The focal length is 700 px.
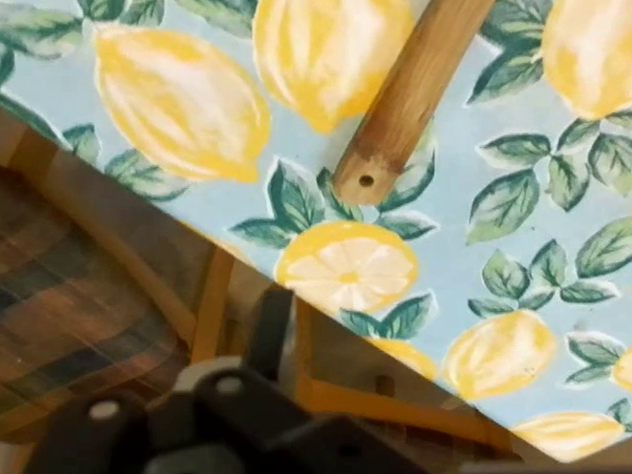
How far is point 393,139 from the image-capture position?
1.021 ft

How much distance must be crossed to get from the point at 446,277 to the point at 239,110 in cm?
15.2

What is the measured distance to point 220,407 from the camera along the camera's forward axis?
11.0cm

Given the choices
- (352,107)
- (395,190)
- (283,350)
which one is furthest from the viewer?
(395,190)

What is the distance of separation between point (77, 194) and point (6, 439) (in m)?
0.472

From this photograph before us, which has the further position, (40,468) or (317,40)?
(317,40)

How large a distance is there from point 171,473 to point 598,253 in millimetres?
322

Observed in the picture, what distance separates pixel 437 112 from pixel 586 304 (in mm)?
173

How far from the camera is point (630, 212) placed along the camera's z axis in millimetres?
357

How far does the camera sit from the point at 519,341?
0.430 m

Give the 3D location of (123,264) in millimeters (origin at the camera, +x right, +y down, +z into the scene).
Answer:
(-235, 34, 876)

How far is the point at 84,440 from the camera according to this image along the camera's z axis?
0.102 meters

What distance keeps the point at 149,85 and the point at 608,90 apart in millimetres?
203

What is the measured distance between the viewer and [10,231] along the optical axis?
2.573ft

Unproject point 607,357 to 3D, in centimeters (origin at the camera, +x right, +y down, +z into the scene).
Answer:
(18.9, 7.8, 44.3)

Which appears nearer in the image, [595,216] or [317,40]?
[317,40]

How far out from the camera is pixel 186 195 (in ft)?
1.135

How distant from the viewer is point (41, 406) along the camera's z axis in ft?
3.389

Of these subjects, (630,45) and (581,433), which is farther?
(581,433)

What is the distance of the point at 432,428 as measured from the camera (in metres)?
1.132

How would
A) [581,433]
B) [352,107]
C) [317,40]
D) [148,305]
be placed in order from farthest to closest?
1. [148,305]
2. [581,433]
3. [352,107]
4. [317,40]

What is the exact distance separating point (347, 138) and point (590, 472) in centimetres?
24.1

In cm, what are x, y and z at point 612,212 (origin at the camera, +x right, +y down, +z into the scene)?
(15.5, -1.3, 35.7)
